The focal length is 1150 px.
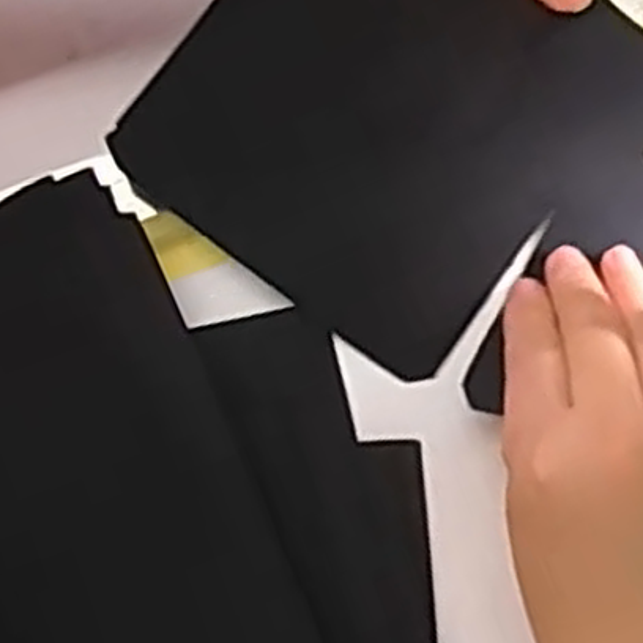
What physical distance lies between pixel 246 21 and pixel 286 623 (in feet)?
0.632

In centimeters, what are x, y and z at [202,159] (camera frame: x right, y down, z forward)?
(-3.9, -5.3, 37.8)

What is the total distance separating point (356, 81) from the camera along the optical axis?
1.244 feet

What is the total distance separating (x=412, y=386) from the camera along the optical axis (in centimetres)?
37.0

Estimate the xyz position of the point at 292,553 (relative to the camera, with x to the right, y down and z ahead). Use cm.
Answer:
(-0.9, 7.1, 35.7)

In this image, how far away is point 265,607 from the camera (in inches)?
13.91

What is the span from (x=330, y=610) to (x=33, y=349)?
0.125 meters

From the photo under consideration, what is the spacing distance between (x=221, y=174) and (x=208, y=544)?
0.387ft

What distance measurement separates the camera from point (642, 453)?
29.3 centimetres

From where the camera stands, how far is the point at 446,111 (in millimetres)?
380

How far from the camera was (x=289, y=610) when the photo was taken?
0.353m

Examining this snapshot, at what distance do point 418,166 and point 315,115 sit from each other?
3.8 cm

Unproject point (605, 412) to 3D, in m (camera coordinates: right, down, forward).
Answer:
(0.075, 0.024, 0.303)

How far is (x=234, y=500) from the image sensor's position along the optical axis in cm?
35.8

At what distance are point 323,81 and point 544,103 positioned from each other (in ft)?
0.245

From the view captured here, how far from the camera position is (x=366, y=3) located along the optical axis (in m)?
0.377

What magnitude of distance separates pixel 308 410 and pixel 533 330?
0.076m

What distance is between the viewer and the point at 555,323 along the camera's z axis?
33.4cm
